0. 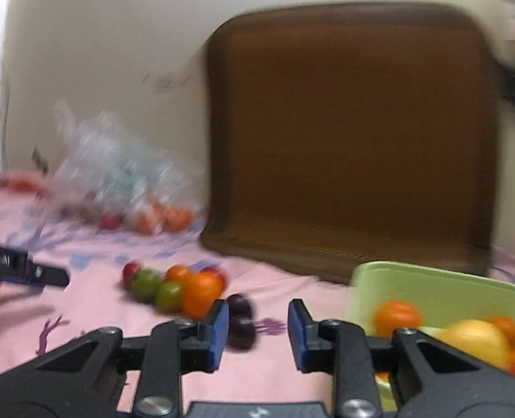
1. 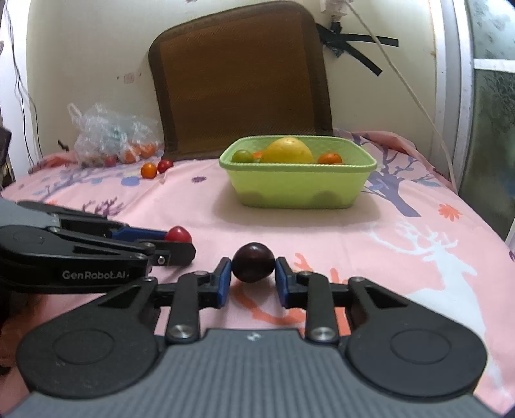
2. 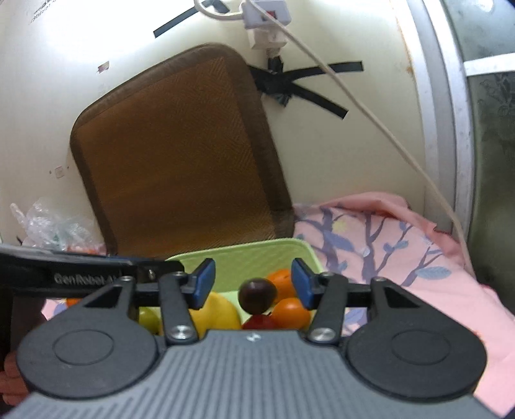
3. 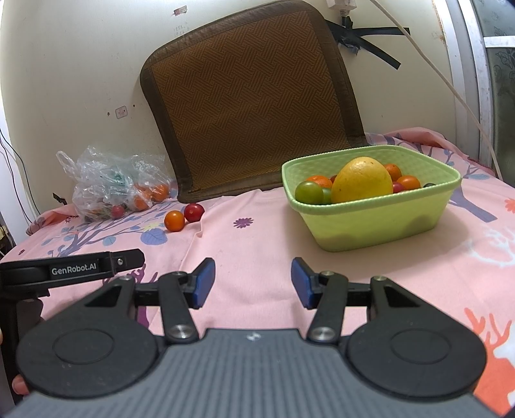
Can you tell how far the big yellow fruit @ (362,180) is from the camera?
approximately 19.3 cm
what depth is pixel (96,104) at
approximately 46.2 cm
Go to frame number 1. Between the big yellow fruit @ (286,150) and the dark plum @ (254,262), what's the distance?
approximately 15.6 cm
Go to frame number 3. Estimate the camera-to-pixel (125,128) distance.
approximately 48.4 cm
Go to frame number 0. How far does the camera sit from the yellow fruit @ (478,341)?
approximately 15.4 cm
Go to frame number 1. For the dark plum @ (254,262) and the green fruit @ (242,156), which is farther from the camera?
the green fruit
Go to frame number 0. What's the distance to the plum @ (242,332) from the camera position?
approximately 24.2 cm
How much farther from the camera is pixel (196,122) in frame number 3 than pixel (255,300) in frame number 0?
13.7 cm
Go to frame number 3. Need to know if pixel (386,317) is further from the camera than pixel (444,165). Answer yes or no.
no
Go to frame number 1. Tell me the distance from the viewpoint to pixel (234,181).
approximately 25.8 cm
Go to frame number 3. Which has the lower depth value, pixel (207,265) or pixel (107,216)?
pixel (207,265)
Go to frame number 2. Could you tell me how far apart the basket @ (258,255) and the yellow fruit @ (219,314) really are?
approximately 12.2 cm
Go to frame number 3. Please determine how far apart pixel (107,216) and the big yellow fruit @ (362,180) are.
approximately 49.6 cm
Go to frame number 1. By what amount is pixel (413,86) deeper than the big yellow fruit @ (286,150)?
approximately 14.9 cm
